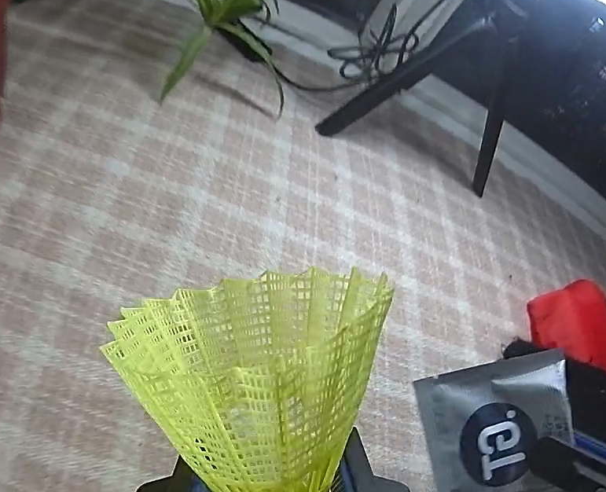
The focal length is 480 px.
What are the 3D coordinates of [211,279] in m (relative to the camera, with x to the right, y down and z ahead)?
(-0.044, 0.016, 0.233)

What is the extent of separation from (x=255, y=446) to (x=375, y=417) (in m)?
0.164

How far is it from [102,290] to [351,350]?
0.150 m

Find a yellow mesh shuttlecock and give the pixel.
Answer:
(258,391)

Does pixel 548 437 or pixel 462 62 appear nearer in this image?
pixel 548 437

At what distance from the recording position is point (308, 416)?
78mm

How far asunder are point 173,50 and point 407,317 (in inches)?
10.48

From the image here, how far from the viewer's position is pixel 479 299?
0.335m

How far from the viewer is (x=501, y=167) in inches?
20.46

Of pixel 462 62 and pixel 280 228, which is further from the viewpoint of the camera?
pixel 462 62

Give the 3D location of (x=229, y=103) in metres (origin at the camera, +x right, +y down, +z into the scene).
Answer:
(-0.051, -0.104, 0.339)

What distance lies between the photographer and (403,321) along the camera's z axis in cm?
27.9

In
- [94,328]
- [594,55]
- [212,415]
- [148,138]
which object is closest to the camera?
[212,415]

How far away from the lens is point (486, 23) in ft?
1.049

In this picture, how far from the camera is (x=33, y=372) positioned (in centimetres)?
16.3

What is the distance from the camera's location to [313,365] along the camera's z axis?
0.262 feet

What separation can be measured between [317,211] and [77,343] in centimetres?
17.2

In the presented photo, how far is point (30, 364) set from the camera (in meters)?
0.164
